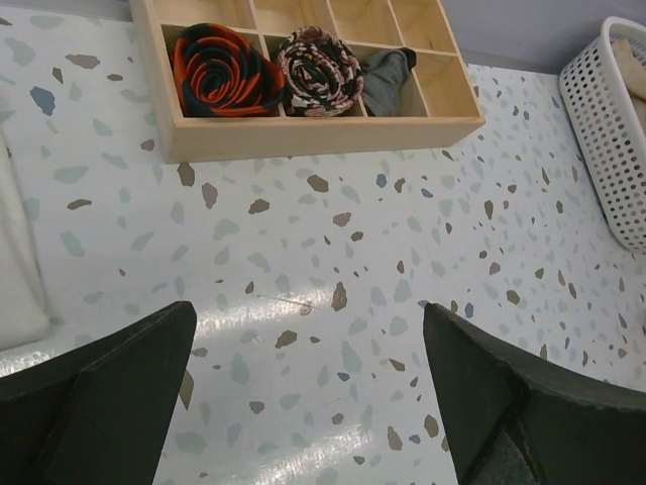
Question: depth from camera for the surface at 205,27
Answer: approximately 26.9 cm

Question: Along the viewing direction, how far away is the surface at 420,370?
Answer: approximately 34.9 cm

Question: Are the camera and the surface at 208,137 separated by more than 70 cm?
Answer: no

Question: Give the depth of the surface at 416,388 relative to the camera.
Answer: approximately 34.2 cm

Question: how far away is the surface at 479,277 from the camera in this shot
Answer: approximately 41.5 cm

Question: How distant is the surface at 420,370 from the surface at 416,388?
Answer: approximately 1.6 cm

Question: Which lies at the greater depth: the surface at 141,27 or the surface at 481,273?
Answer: the surface at 481,273

